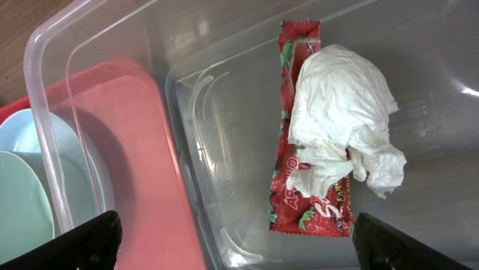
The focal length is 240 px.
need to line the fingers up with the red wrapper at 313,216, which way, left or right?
right

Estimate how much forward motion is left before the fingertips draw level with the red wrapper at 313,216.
4.8 centimetres

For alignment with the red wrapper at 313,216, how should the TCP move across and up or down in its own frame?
4.9 centimetres right, 4.2 centimetres down

